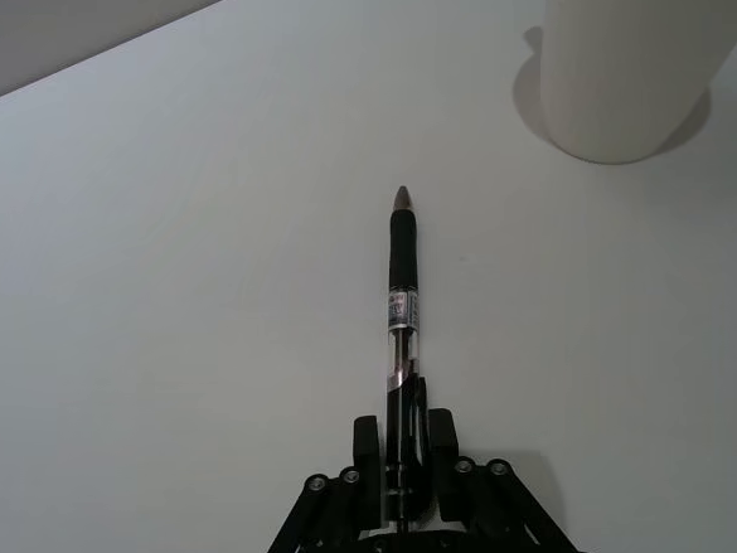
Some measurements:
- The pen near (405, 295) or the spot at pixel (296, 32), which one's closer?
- the pen near (405, 295)
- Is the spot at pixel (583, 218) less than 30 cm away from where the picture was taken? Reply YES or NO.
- YES
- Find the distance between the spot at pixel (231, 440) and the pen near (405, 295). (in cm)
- roughly 8.9 cm
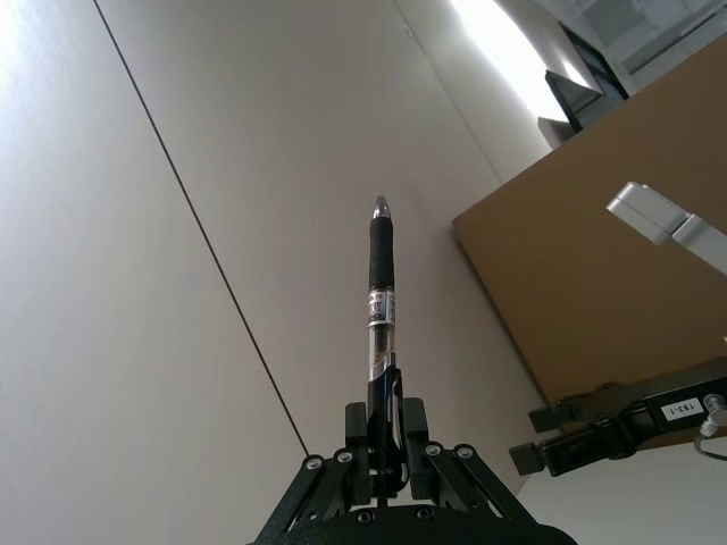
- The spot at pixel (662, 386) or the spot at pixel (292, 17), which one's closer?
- the spot at pixel (662, 386)
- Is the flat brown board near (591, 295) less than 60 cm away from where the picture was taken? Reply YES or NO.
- NO
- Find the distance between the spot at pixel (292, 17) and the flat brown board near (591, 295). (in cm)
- roughly 83.6 cm
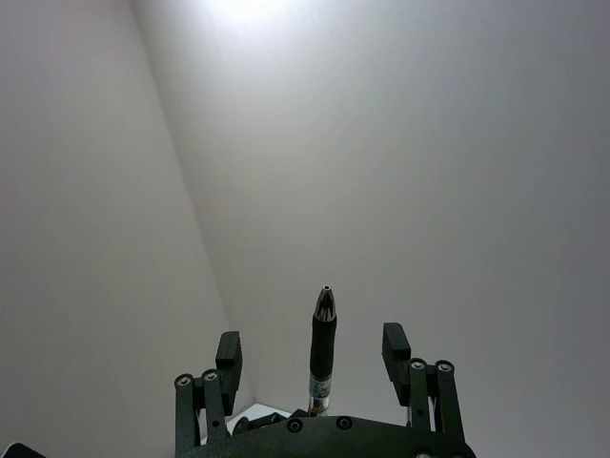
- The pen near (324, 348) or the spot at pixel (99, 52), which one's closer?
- the pen near (324, 348)
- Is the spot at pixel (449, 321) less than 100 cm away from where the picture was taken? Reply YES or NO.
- YES
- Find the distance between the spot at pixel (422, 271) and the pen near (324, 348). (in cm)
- roughly 43.1 cm
